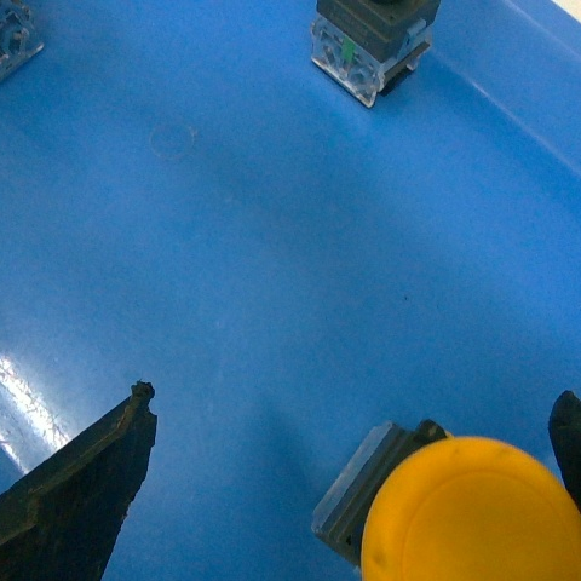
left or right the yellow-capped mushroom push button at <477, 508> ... right
